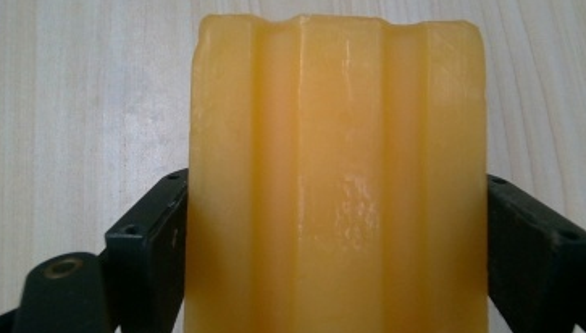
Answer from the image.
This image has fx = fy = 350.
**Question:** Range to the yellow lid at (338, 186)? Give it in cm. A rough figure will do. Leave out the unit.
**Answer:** 8

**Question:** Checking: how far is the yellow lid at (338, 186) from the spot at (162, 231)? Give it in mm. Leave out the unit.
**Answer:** 37

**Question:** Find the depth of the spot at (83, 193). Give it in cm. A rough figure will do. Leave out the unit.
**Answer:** 17

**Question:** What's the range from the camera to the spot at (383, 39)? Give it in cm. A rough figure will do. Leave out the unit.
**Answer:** 8

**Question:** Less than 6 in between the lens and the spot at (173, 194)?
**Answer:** Yes

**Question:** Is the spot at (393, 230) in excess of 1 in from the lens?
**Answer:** Yes

